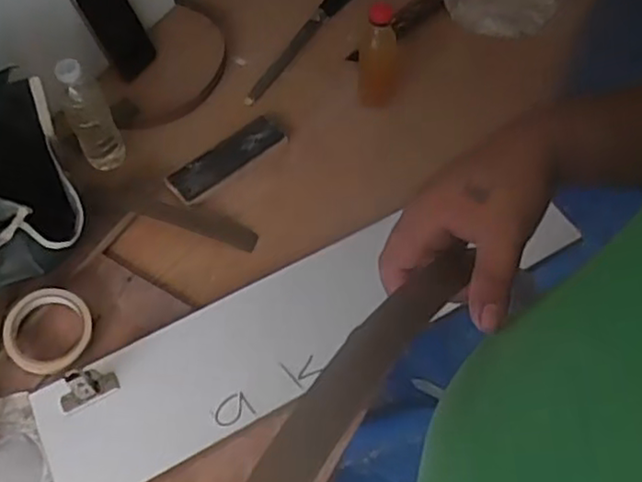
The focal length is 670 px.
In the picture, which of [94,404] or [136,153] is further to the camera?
[136,153]

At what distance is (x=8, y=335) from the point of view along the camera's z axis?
77.7 centimetres

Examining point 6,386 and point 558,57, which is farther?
point 558,57

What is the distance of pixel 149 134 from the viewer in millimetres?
982

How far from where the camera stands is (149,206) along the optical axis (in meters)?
0.883

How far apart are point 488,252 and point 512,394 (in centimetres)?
10.0

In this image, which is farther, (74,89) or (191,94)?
(191,94)

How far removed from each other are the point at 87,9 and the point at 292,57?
1.015 feet

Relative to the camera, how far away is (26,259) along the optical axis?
2.709 ft

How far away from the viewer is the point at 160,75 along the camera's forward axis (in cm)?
104.9

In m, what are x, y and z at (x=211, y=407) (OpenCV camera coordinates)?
(-0.121, 0.181, 0.750)

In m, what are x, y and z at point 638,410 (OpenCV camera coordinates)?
(0.113, 0.060, 0.245)

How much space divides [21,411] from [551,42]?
3.154 feet

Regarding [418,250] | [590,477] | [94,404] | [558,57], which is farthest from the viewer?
[558,57]

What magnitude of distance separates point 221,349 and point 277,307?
0.265ft

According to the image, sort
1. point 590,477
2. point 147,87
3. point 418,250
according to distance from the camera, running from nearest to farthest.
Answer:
point 590,477, point 418,250, point 147,87

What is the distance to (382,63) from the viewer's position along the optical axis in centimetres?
102.9

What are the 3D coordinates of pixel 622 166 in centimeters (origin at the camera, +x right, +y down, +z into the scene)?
(18.2, -4.6, 40.5)

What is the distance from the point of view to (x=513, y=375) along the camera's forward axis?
1.058 ft

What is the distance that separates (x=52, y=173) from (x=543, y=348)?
69.9 cm

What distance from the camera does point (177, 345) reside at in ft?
2.563

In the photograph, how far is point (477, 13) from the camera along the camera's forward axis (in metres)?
1.069

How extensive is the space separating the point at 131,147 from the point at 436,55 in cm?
49.7
